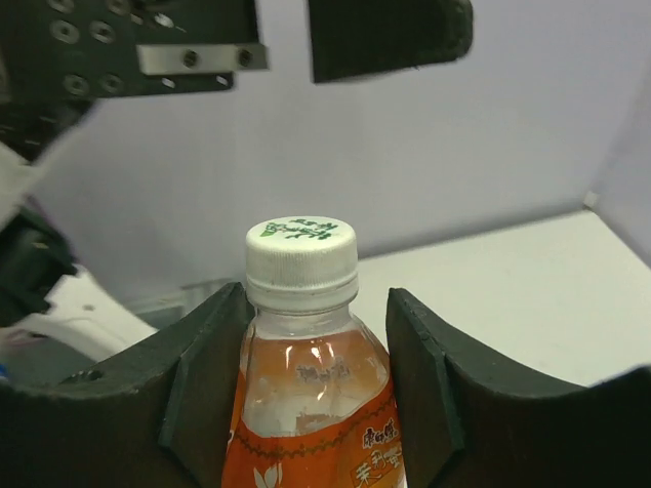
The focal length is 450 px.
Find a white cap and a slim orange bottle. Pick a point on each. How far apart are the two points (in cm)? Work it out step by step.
White cap: at (301, 247), depth ≈ 10.7 cm
Slim orange bottle: at (314, 423), depth ≈ 10.5 cm
Gap in the image plane ≈ 4.2 cm
Depth gap = 10.7 - 10.5 = 0.2 cm
Straight-line distance = √(gap in the image plane² + depth gap²) = √(4.2² + 0.2²) = 4.2 cm
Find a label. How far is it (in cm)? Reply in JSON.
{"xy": [344, 456], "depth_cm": 10.6}
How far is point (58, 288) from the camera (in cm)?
42.7
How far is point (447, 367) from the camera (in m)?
0.084
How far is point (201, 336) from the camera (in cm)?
9.9
